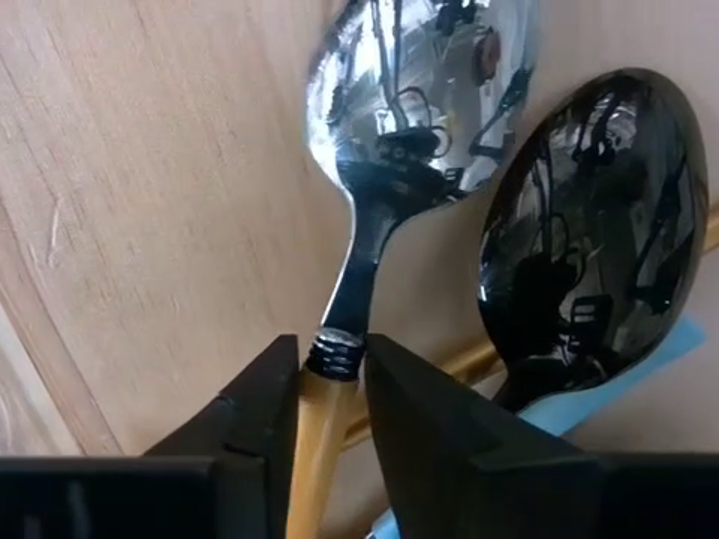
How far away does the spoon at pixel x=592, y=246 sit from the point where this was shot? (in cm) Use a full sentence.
The spoon at pixel x=592, y=246 has a depth from the camera of 9.9 centimetres.
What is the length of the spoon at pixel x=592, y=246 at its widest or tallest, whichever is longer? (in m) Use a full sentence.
The span of the spoon at pixel x=592, y=246 along its longest direction is 0.067 metres.
